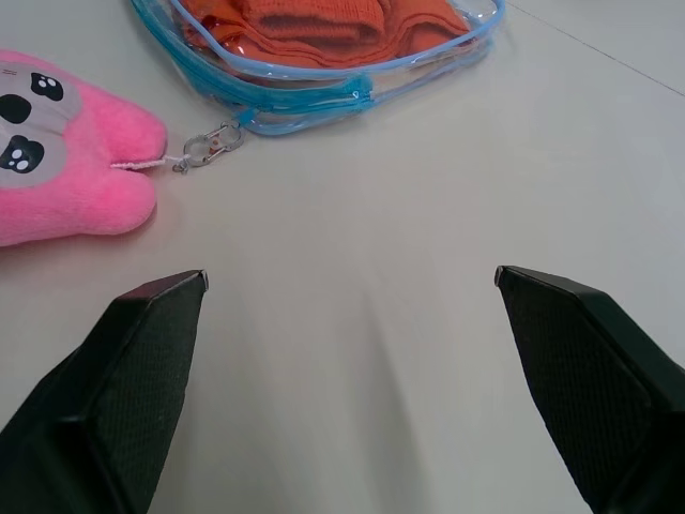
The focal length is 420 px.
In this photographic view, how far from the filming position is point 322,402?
157 mm

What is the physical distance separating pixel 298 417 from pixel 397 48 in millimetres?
209

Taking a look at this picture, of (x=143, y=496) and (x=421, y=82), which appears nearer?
(x=143, y=496)

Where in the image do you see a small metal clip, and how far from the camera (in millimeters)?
(209,145), 201 millimeters

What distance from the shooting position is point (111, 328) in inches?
2.61

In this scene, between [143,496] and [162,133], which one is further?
[162,133]

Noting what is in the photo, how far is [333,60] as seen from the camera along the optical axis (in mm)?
228

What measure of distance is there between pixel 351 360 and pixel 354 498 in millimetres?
48

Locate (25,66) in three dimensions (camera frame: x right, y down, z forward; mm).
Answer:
(-113, -69, 152)

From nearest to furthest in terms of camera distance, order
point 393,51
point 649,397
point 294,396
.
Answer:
1. point 649,397
2. point 294,396
3. point 393,51

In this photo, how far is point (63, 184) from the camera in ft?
0.49

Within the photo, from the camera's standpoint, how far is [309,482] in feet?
0.47

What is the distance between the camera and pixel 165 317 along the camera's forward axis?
7.7cm

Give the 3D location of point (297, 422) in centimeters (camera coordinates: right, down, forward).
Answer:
(-1.4, 6.0, 15.2)

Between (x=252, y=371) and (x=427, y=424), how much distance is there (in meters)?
0.07

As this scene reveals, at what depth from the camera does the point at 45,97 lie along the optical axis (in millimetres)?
152

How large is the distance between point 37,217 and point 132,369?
118 mm

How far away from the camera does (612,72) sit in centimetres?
31.0
